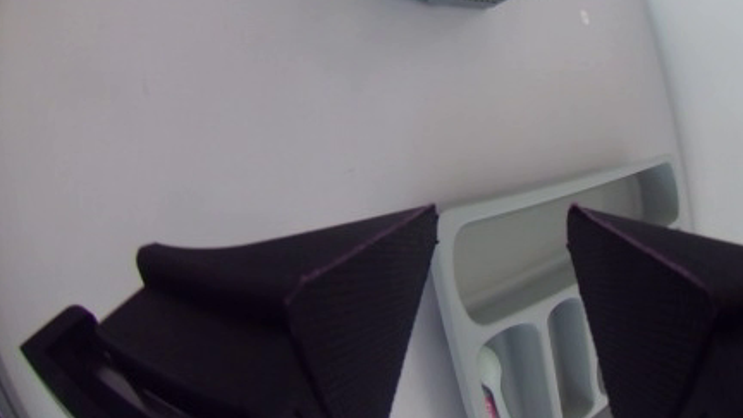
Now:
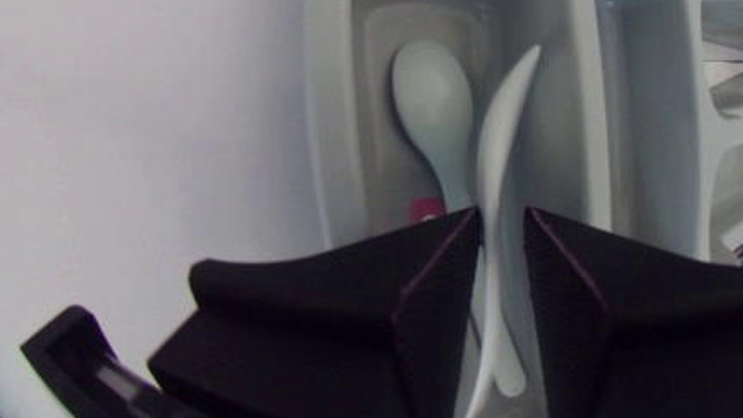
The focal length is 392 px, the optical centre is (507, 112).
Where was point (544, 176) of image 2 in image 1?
[533, 385]
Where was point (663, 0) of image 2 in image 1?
[572, 305]
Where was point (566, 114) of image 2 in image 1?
[541, 368]
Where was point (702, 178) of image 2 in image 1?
[592, 367]
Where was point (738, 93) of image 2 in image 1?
hidden
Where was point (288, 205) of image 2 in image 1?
out of view
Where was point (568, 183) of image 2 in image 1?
[543, 387]
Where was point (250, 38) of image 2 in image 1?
[416, 369]
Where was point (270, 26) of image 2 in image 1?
[422, 362]
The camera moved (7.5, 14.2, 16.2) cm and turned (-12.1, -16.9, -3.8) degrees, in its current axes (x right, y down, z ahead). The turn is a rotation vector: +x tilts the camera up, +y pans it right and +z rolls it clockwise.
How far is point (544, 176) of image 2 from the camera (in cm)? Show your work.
Same point in image 1: (533, 385)
Lens distortion: too large to triangulate
Depth by eye: about 11.4 cm
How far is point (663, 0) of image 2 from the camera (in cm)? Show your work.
Same point in image 1: (572, 305)
Lens distortion: too large to triangulate
Depth by eye: about 12.8 cm
